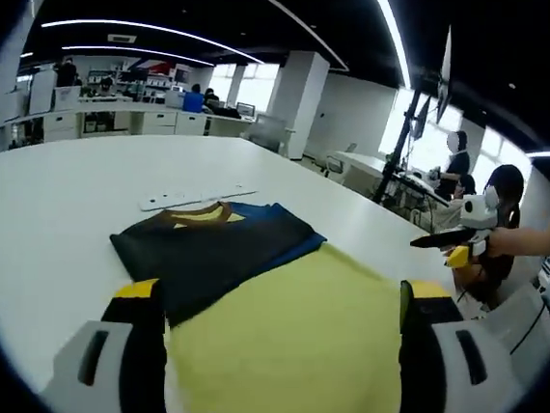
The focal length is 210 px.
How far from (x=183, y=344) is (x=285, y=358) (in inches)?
3.93

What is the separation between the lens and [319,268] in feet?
1.009

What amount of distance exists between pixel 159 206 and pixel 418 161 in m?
4.801

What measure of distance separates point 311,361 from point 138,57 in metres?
7.290

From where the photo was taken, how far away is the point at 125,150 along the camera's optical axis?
0.524 meters

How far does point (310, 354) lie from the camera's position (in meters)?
0.172

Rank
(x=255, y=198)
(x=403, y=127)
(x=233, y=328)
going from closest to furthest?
(x=233, y=328) → (x=255, y=198) → (x=403, y=127)

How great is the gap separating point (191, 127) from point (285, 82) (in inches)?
113.26

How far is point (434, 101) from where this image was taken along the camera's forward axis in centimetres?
320.5

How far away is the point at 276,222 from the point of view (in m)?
0.392

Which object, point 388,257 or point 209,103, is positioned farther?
point 209,103

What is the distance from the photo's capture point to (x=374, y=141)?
4.252 m

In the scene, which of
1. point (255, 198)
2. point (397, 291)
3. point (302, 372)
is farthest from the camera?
point (255, 198)

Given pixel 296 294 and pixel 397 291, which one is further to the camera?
pixel 397 291

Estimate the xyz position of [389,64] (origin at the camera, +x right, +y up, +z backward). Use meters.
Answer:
(2.387, 2.958, -2.980)

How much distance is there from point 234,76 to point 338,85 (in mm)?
3262

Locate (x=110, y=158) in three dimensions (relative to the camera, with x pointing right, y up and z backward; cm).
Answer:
(-48.5, 13.4, -44.1)

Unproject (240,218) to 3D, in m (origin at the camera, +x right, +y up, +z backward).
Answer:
(-0.063, -0.022, -0.373)

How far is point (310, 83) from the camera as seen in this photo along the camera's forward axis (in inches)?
147.76

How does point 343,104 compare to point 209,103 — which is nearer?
point 209,103

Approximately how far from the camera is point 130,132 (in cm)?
197.8

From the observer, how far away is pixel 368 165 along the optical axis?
6.513 ft

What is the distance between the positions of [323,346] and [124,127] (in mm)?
4825
